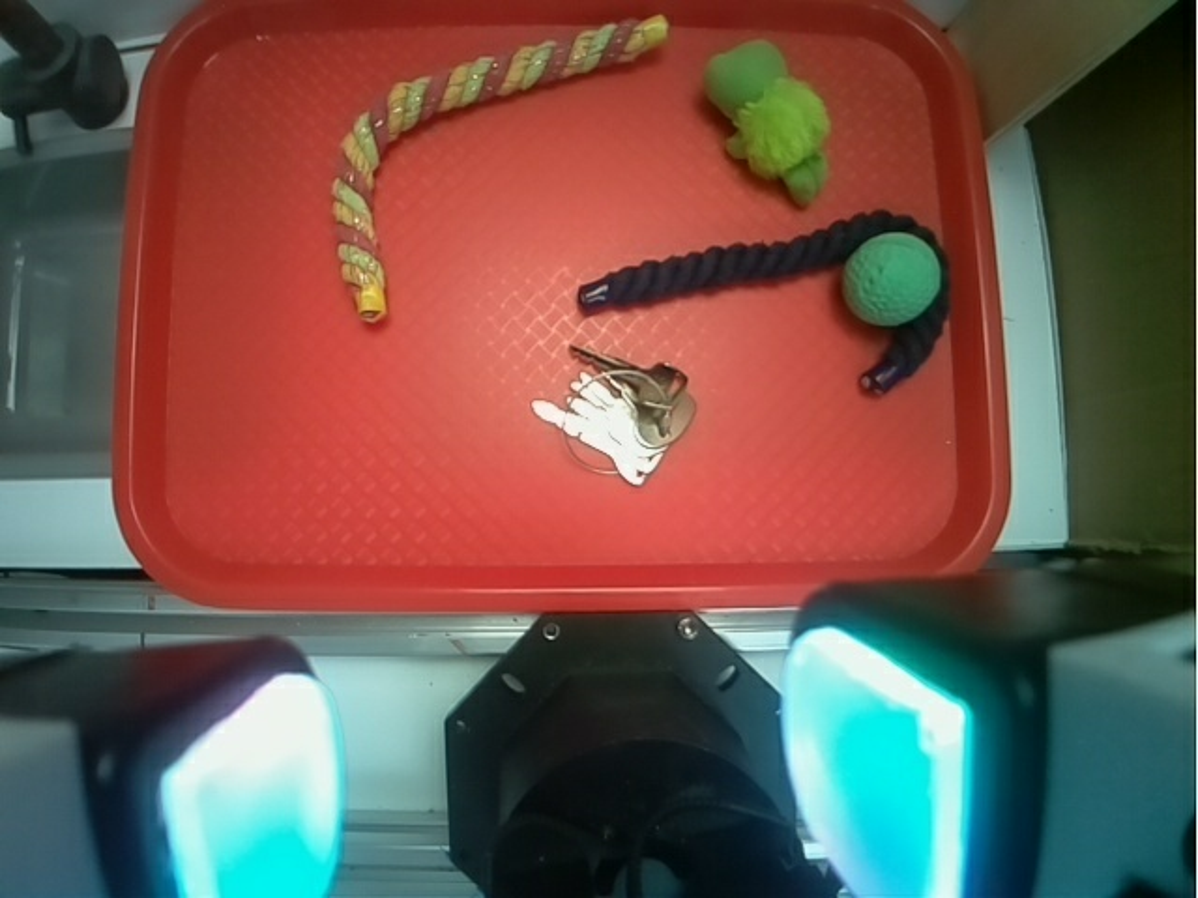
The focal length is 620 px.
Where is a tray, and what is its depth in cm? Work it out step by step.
Location: (562, 584)
Edges: (122, 305), (996, 305)
Span in pixels = 996 - 122 = 874 px
True span ≈ 40.2 cm
Distance from the camera = focal length × true span / span in pixels = 620 × 40.2 / 874 = 28.5 cm
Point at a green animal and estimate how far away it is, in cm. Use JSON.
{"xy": [770, 116], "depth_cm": 25.8}
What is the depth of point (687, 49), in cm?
29.1
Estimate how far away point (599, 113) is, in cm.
28.8
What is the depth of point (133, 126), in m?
0.278
